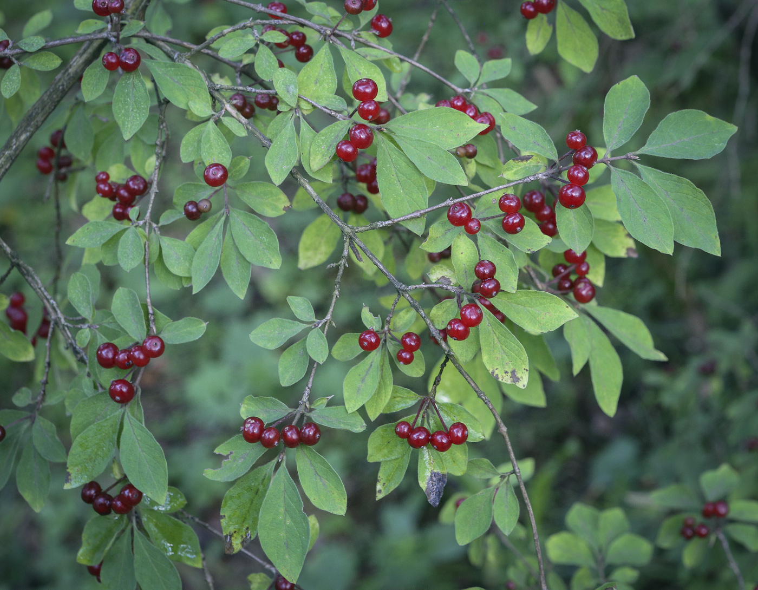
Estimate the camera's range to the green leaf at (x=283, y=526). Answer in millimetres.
277
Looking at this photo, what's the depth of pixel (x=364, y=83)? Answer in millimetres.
289
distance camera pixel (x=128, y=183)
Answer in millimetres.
336
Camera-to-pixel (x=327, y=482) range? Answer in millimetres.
280
